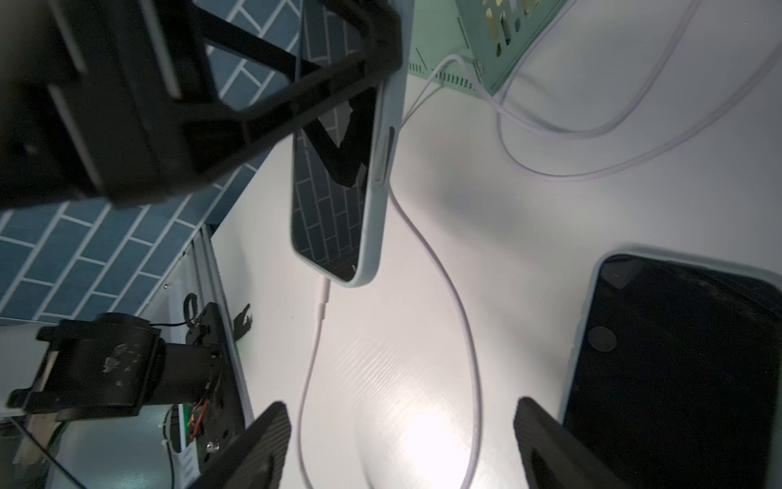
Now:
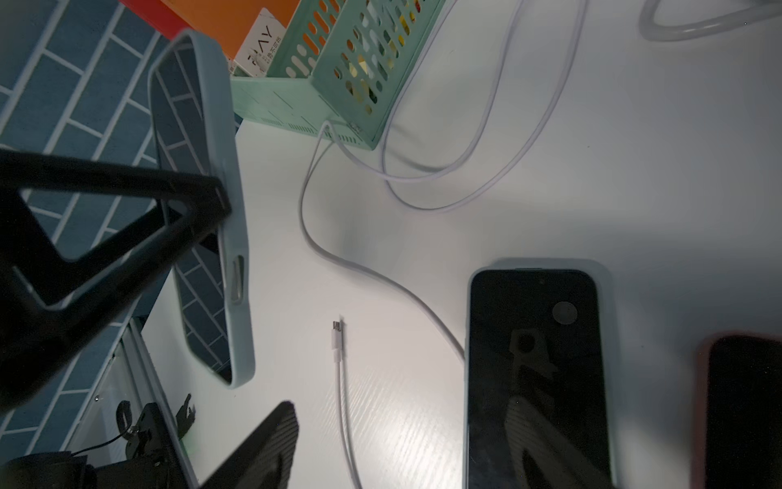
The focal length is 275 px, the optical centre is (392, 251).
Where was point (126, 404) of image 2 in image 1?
[193, 296]
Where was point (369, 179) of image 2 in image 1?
[477, 131]
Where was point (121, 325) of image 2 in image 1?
[194, 228]
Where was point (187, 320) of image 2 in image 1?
[296, 220]
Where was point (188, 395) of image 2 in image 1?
[247, 305]
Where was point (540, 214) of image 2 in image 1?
[710, 205]
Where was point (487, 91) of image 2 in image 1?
[660, 48]
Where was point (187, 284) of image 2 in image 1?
[308, 180]
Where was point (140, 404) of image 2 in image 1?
[202, 302]
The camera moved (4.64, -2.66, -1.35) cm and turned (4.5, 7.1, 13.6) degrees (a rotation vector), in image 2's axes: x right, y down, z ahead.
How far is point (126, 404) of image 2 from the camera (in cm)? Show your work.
In image 1: (193, 296)
Lens distortion: small, but non-square pixels can throw off triangulation
Depth by eye ~ 41.2 cm
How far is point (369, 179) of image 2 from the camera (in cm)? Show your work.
In image 1: (477, 131)
Lens distortion: small, but non-square pixels can throw off triangulation
Depth by eye ~ 28.3 cm
